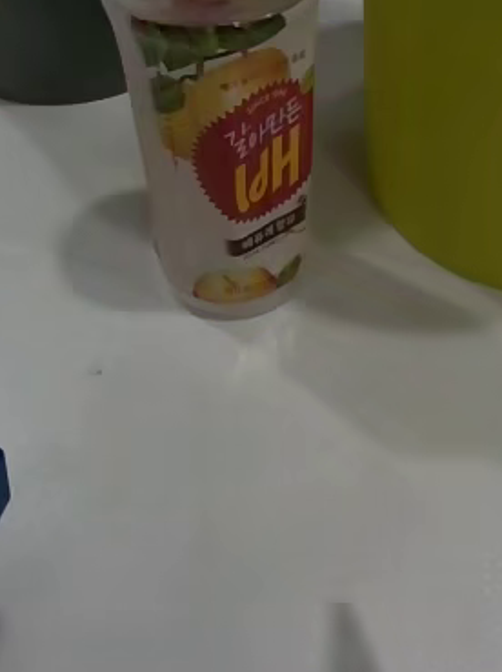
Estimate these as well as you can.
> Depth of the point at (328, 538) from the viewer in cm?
25.0
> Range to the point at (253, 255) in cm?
27.2
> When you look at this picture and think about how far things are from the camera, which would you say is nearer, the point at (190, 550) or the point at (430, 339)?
point at (190, 550)
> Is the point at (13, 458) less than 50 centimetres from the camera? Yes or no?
Yes
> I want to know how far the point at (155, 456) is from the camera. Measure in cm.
26.9
